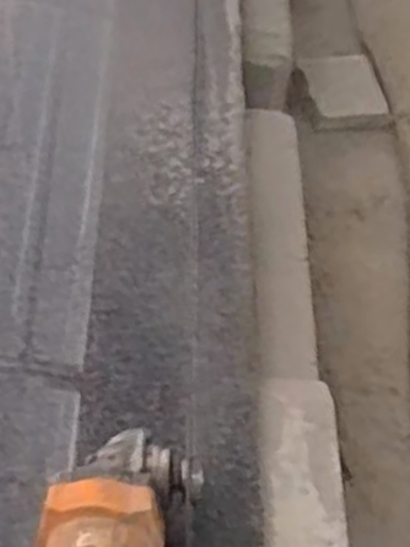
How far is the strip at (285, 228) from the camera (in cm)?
83.3
